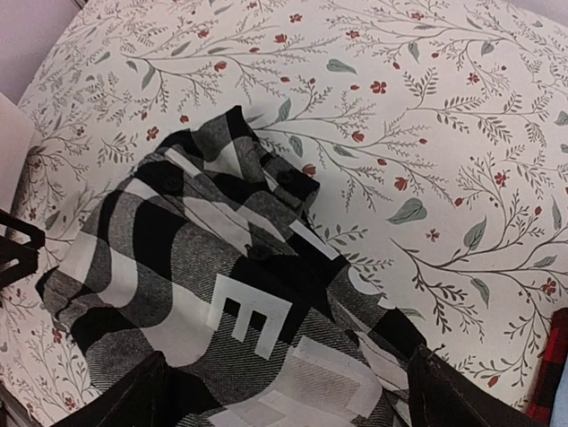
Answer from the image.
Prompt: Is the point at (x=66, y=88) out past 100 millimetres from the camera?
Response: yes

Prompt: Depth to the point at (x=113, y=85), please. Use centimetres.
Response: 33.7 centimetres

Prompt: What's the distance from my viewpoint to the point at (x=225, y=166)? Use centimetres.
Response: 23.3 centimetres

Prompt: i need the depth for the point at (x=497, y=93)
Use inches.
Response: 9.6 inches

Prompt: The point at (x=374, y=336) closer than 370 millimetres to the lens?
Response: yes

